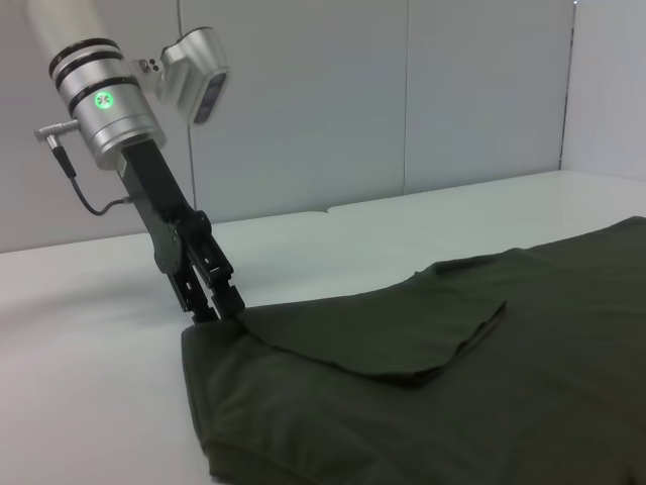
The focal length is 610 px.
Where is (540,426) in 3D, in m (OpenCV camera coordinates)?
(0.124, 0.107, 0.362)

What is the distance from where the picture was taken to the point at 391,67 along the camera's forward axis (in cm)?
101.6

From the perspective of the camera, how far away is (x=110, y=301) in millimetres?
602

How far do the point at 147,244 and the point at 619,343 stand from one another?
1.865ft

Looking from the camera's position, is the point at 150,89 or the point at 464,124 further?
the point at 464,124

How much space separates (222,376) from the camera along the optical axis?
43.2 centimetres

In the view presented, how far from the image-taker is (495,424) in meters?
0.364

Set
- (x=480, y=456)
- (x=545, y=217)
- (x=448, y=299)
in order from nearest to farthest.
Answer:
(x=480, y=456) < (x=448, y=299) < (x=545, y=217)

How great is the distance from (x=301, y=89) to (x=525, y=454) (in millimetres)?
714

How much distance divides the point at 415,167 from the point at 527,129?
0.281 metres

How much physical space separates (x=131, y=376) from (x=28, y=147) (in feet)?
1.431

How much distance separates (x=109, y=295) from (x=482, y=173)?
2.612ft

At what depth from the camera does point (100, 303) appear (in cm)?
59.6

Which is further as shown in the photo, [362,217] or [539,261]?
[362,217]

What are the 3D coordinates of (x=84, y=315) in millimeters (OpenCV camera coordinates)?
(-225, 66, 567)

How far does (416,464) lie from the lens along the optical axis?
327mm

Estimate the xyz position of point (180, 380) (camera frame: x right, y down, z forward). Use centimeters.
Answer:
(-10.8, 9.9, 44.4)

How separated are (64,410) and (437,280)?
360 millimetres

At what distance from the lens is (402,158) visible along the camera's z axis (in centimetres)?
107.7

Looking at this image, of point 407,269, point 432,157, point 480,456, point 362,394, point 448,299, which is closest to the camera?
point 480,456

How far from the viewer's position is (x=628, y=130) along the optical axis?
1.145 metres

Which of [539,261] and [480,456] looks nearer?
[480,456]

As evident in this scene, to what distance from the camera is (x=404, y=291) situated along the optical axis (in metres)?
0.583
